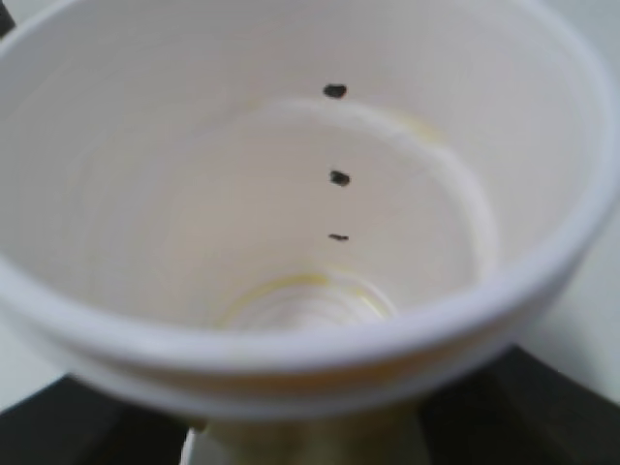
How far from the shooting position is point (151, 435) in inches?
2.93

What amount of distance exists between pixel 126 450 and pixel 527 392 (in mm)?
57

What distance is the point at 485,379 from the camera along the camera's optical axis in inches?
2.94

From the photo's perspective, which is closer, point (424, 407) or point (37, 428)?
point (37, 428)

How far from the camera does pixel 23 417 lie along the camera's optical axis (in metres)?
0.07

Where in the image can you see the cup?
[291,165]

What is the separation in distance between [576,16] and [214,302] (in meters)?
0.20

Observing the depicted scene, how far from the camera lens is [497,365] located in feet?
0.26

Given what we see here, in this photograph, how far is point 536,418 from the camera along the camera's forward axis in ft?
0.21

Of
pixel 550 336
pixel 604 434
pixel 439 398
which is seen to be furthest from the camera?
pixel 550 336

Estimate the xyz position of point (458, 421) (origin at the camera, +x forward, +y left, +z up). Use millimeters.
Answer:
(78, -24, -34)

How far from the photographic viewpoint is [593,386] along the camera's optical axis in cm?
11.0

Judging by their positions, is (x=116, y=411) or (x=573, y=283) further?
(x=573, y=283)

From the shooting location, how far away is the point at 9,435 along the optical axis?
0.06 meters

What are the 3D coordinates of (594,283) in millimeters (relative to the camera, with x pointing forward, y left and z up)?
(126, -74, -18)

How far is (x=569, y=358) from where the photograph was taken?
115 millimetres
